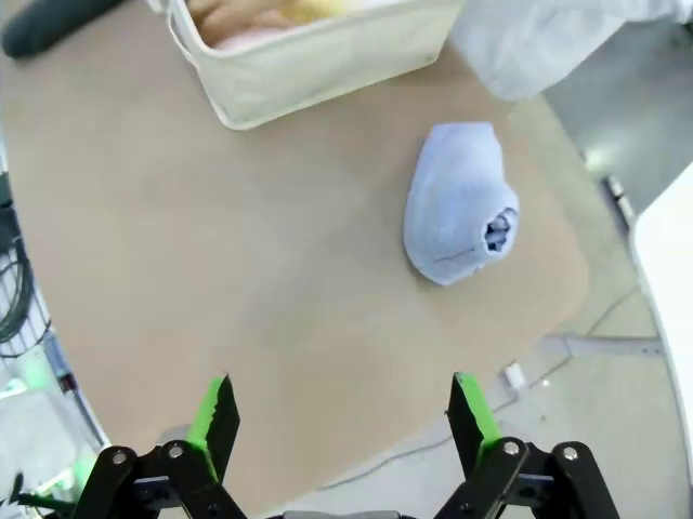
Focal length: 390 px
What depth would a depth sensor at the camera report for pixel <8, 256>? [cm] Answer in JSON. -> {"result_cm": 46.0}
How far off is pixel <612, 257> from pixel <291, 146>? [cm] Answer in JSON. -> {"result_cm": 167.0}
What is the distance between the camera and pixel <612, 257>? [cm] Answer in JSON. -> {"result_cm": 150.0}
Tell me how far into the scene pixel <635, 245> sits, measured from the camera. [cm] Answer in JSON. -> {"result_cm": 48.4}
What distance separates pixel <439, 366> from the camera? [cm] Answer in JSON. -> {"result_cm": 40.0}
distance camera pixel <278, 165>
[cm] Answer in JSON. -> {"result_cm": 40.3}
